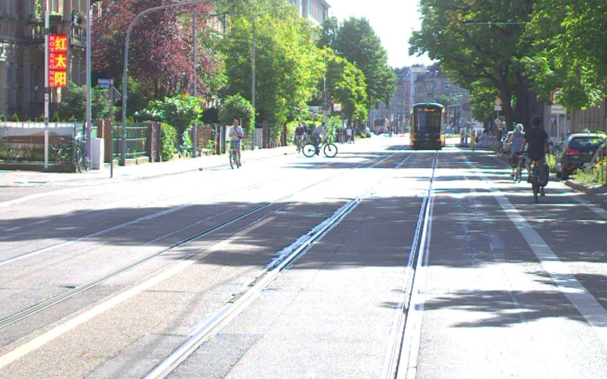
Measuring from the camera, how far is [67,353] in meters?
12.0

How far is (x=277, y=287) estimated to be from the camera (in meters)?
17.2

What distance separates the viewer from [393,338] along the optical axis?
12854 millimetres

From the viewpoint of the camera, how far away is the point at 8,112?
69897 millimetres

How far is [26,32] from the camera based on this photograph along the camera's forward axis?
2885 inches

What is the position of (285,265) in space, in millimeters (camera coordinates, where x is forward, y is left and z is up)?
(19888, 195, -822)

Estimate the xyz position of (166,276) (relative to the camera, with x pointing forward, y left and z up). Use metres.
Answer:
(17.93, 1.34, -0.85)

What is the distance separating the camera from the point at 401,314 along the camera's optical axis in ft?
48.1

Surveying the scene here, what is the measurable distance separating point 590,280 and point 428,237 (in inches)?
248

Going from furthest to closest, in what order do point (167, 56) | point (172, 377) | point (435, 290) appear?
1. point (167, 56)
2. point (435, 290)
3. point (172, 377)

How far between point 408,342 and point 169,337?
171 cm

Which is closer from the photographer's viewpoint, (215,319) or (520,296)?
(215,319)

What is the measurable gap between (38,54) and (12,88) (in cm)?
473

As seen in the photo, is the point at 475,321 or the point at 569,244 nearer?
the point at 475,321

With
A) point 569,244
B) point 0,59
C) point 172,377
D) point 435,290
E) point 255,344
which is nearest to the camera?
point 172,377

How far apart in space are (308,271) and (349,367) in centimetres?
772

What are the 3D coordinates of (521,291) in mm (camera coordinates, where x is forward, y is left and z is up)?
(16901, -2036, -947)

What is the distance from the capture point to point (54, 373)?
1106 cm

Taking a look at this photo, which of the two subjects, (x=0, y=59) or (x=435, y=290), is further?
(x=0, y=59)

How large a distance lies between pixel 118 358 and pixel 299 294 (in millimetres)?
4651

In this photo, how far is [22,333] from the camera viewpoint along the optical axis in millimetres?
13342

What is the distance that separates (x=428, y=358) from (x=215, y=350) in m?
1.43

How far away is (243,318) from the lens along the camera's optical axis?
14526 millimetres
